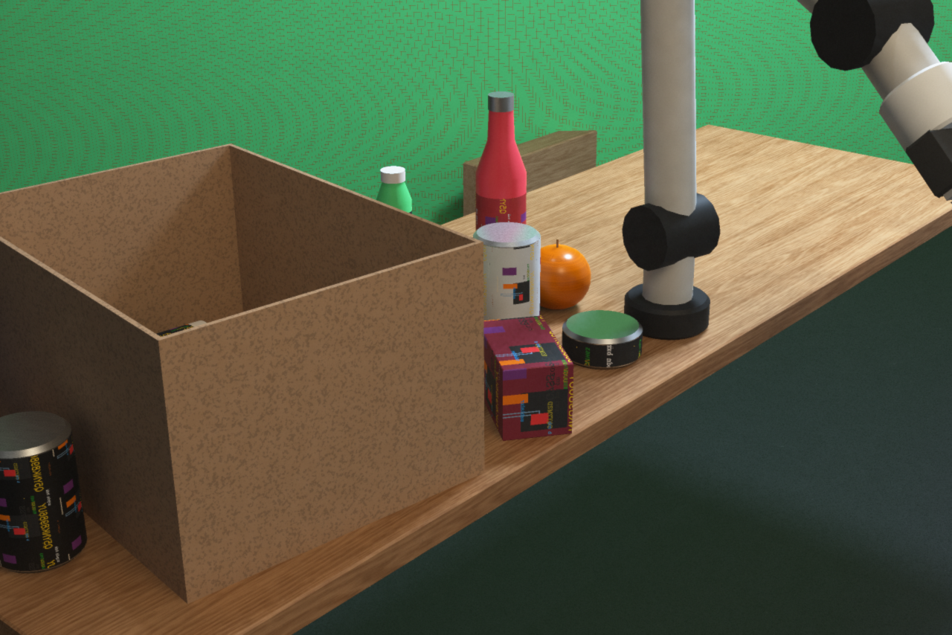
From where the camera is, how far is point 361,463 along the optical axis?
108.5 cm

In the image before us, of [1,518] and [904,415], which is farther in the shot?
[904,415]

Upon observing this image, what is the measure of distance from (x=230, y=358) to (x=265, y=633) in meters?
0.21

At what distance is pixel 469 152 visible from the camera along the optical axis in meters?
4.04

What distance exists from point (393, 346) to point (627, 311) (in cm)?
46.5

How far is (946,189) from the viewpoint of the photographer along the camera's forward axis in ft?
3.55

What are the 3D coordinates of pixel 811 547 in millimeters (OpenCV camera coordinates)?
(624, 428, 2463)

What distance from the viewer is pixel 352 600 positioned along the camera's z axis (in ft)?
7.61

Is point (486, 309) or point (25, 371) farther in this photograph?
point (486, 309)

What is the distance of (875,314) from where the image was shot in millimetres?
3469

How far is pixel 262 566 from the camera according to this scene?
41.23 inches

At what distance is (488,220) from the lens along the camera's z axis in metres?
1.55

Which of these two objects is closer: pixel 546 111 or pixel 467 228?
pixel 467 228

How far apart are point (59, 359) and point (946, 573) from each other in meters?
1.81

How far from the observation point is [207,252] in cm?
139.5

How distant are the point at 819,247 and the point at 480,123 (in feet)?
7.83

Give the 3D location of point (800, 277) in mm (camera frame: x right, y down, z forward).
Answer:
(396, -49, 1618)

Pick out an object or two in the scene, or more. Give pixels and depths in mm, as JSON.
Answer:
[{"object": "box", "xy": [526, 378], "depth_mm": 1221}]
